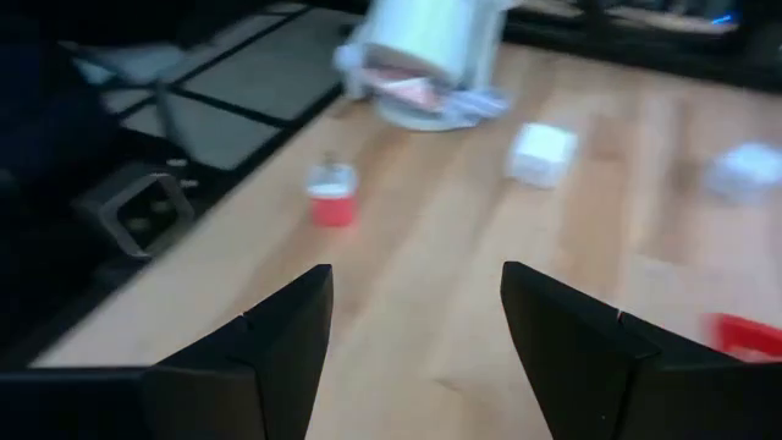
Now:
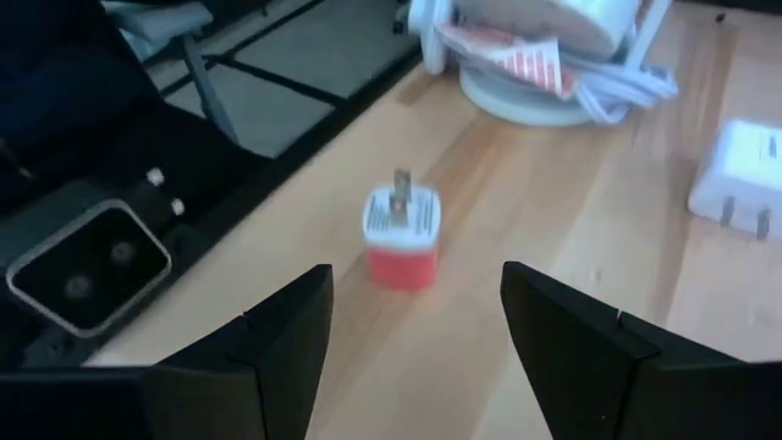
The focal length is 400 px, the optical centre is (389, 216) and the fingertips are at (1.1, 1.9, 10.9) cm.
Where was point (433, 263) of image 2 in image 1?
[351, 207]
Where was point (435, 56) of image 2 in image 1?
[356, 87]
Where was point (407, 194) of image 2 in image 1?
[333, 166]
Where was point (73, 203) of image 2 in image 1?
[134, 174]
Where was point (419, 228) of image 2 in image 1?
[341, 183]
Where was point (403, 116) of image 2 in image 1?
[337, 126]
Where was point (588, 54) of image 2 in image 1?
[445, 85]
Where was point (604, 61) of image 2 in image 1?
[455, 89]
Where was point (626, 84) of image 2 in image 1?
[473, 103]
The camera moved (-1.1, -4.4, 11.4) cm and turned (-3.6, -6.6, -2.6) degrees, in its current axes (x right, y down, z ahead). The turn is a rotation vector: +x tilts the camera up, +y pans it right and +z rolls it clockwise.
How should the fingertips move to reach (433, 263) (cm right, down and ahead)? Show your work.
Match in image 1: (351, 207)
Lens distortion: small
Corrected for the turn = (351, 207) rotated by (3.6, 6.6, 2.6) degrees = (398, 181)
Shift in y = 181 - 263 = -82 px
Pixels from centre = 181 - 216 = -35 px
Depth = (focal length · move down - pixels from centre · move ahead) / shift = (400 · (-4.4) - (-35) · 11.4) / (-82) = (-1760 - (-399)) / (-82) = -1361 / (-82) = 16.6 cm
Right of the camera = (x - centre x) · depth / focal length = (433 - 389) · 16.6 / 400 = 1.8 cm
Down from the camera = (y - centre y) · depth / focal length = (263 - 216) · 16.6 / 400 = 2.0 cm
Offset = (right, down, depth) - fingertips = (1.8, 2.0, 16.6) - (1.1, 1.9, 10.9) = (0.7, 0.1, 5.7) cm
Would closing now pinch that exact spot? no
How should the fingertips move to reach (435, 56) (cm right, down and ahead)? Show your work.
Match in image 1: (356, 87)
Lens distortion: small
Corrected for the turn = (356, 87) rotated by (3.6, 6.6, 2.6) degrees = (409, 59)
Shift in x = 409 - 435 = -26 px
Pixels from centre = 409 - 389 = 20 px
Depth = (focal length · move right - pixels from centre · move ahead) / shift = (400 · (-1.1) - 20 · 11.4) / (-26) = (-440 - 228) / (-26) = -668 / (-26) = 25.7 cm
Right of the camera = (x - centre x) · depth / focal length = (435 - 389) · 25.7 / 400 = 3.0 cm
Down from the camera = (y - centre y) · depth / focal length = (56 - 216) · 25.7 / 400 = -10.3 cm
Offset = (right, down, depth) - fingertips = (3.0, -10.3, 25.7) - (1.1, 1.9, 10.9) = (1.9, -12.2, 14.8) cm
Would closing now pinch that exact spot? no
